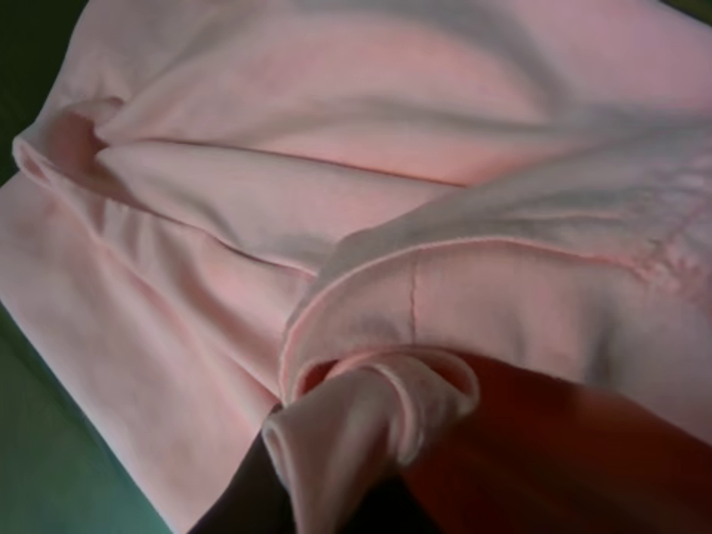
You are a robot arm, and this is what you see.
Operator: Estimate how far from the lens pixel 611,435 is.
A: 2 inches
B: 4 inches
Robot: B
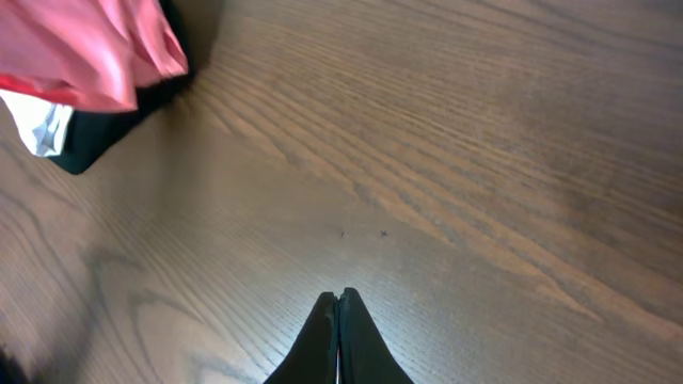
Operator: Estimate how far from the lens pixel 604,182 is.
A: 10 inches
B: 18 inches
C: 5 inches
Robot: A
